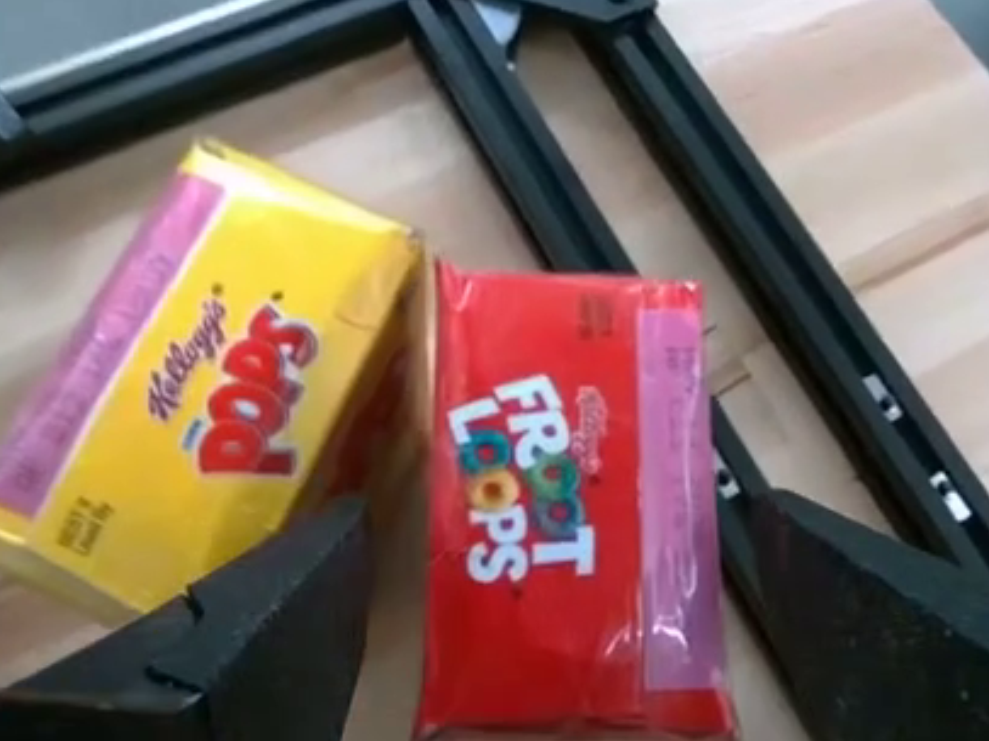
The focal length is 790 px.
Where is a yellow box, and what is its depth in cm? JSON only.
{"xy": [210, 411], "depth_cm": 11.1}
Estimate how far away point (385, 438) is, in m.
0.158
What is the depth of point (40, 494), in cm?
10.8
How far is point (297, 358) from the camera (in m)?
0.114
